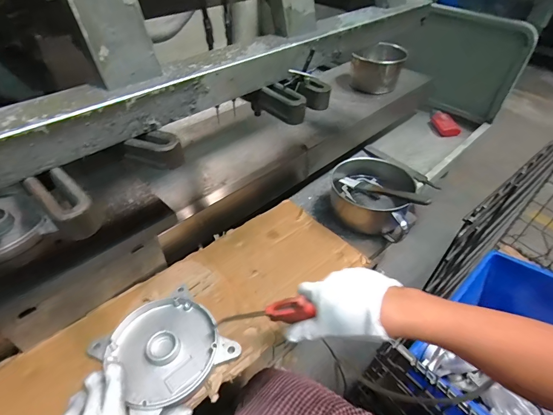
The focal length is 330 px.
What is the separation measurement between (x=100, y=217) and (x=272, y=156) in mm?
366

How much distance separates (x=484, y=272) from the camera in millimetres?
1134

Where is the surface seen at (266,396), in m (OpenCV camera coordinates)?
(-0.017, 0.329, 0.571)

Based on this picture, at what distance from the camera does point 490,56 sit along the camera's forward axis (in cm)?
84.4

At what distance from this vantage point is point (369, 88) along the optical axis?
881mm

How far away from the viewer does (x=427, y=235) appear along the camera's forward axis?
1770 mm

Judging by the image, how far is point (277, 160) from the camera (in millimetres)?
722

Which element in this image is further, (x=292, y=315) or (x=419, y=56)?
(x=419, y=56)

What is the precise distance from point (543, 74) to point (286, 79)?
2562 mm

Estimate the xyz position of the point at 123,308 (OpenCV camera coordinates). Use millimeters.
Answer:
(-221, 146, 475)

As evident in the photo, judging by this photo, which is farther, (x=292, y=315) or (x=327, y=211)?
(x=327, y=211)

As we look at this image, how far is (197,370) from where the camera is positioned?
40.7 centimetres

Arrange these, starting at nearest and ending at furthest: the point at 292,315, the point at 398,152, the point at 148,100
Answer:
1. the point at 148,100
2. the point at 292,315
3. the point at 398,152

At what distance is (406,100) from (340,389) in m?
0.89

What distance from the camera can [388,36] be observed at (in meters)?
1.13

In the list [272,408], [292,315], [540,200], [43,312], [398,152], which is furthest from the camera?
[540,200]

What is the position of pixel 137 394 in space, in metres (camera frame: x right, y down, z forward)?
(-0.163, 0.220, 0.386)

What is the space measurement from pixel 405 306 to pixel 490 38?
0.81 m

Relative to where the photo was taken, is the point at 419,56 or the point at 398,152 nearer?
the point at 398,152

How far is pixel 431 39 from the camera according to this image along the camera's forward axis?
95.7cm

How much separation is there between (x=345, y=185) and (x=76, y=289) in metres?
0.46

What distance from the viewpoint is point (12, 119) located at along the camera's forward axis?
26.2cm

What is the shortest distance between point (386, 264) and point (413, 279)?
134mm
